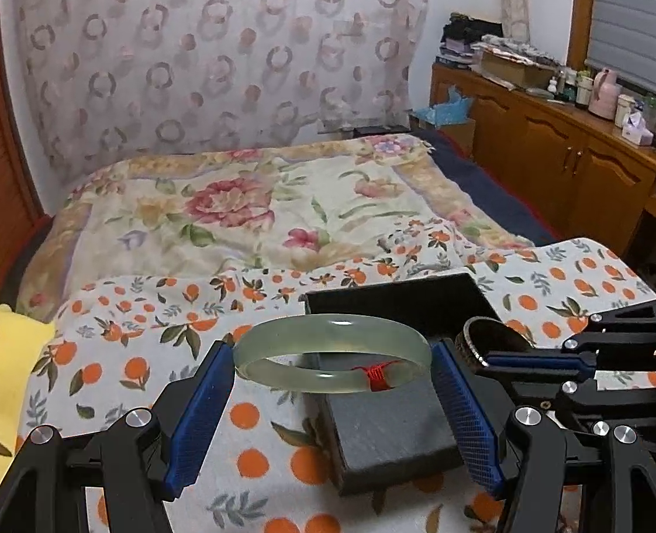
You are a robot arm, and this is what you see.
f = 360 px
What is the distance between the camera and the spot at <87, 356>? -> 25.8 centimetres.
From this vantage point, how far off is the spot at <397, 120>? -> 208.5 centimetres.
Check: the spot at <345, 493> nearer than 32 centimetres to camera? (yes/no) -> Yes.
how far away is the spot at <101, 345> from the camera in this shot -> 26.9 centimetres.
